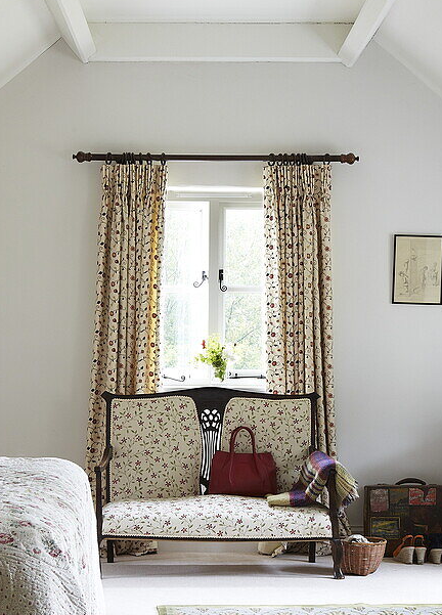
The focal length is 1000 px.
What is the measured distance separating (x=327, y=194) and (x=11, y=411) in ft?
7.83

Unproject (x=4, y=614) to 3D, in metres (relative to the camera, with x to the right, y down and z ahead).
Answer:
(-0.59, 0.83, 2.66)

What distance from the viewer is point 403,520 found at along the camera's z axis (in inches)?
234

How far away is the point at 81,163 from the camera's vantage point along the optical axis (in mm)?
6335

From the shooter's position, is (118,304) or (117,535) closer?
(117,535)

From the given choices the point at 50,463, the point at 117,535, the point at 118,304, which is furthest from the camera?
the point at 118,304

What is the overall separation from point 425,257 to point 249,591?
251cm

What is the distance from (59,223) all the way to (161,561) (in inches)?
85.6

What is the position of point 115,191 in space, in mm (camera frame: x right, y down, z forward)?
(-650, -706, 6220)

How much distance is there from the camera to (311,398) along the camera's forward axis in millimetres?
5906

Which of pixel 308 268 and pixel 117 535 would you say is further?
pixel 308 268

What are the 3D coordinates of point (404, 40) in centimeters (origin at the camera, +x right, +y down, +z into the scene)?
(110, -159, 616)

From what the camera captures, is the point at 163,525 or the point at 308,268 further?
the point at 308,268

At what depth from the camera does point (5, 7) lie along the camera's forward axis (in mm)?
5349

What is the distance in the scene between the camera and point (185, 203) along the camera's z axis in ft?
21.2

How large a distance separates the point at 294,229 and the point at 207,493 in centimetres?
172

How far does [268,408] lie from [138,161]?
1732 mm

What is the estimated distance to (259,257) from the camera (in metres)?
6.51

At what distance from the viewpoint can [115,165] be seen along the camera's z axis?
625 centimetres

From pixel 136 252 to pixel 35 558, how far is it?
3621 millimetres

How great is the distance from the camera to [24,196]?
20.6 feet

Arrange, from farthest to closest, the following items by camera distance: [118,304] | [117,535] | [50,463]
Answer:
[118,304], [117,535], [50,463]

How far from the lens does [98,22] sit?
6.21m
